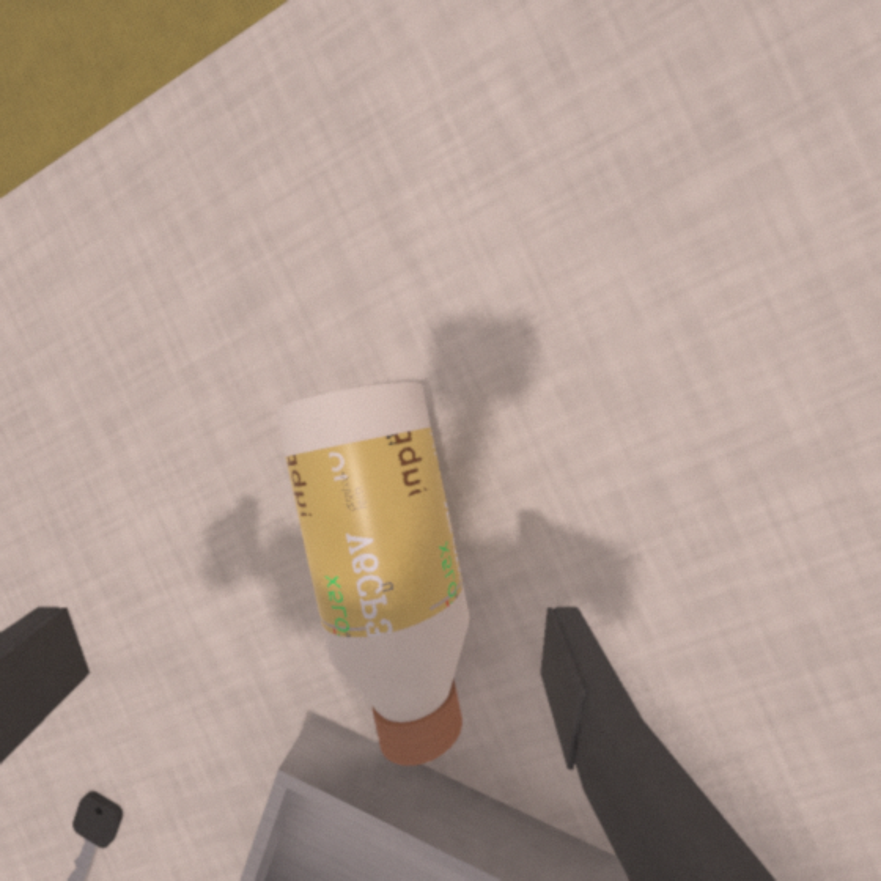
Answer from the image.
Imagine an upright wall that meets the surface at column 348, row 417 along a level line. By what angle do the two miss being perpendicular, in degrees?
15
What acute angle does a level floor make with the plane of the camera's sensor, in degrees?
9
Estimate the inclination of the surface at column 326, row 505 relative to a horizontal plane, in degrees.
13
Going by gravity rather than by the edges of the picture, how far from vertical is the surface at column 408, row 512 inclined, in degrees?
48
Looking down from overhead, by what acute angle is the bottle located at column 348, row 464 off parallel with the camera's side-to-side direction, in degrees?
78
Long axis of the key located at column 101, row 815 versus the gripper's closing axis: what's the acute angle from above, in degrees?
67
